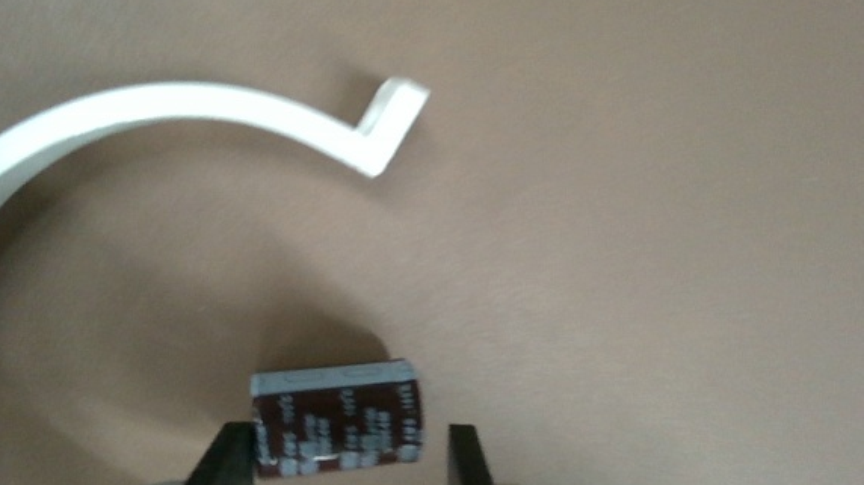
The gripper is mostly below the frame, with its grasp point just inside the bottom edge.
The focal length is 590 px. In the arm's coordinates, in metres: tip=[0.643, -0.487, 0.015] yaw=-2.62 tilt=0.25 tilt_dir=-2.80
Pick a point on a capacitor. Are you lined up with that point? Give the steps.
Capacitor: at (337, 420)
Spot straight below the gripper: (339, 451)
Offset right in the picture ≈ -0.005 m
Offset up in the picture ≈ 0.022 m
Picture right, in the arm's axes = (cos(yaw), sin(yaw)) = (cos(-2.62), sin(-2.62)) = (-0.867, -0.498)
Picture up, in the arm's axes = (-sin(yaw), cos(yaw)) = (0.498, -0.867)
Move = offset right × picture right + offset up × picture up = -0.005 × (-0.867, -0.498) + 0.022 × (0.498, -0.867) = (0.015, -0.017) m
New position = tip + move = (0.643, -0.487) + (0.015, -0.017) = (0.658, -0.504) m
Length of the move = √(0.015² + (-0.017)²) = 0.023 m
Lined up (within 0.02 m)? 0.023 ≥ 0.02, so no
